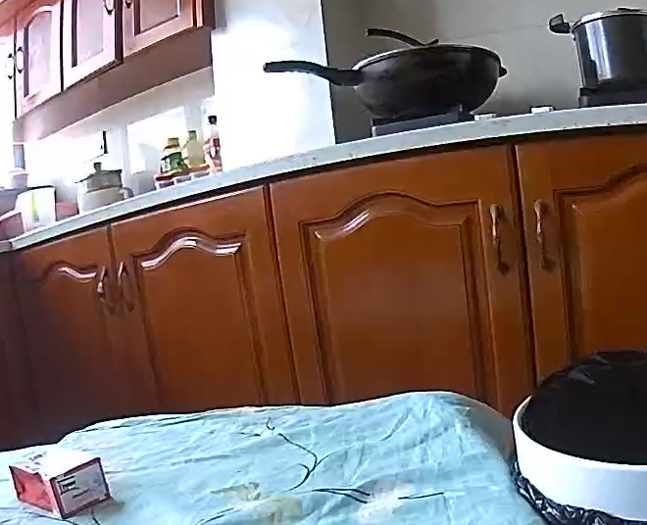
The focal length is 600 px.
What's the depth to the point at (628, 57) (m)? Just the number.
0.998
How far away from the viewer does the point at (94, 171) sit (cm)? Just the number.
193.5
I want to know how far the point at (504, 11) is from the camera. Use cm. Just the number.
141.8
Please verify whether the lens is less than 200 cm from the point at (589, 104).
yep
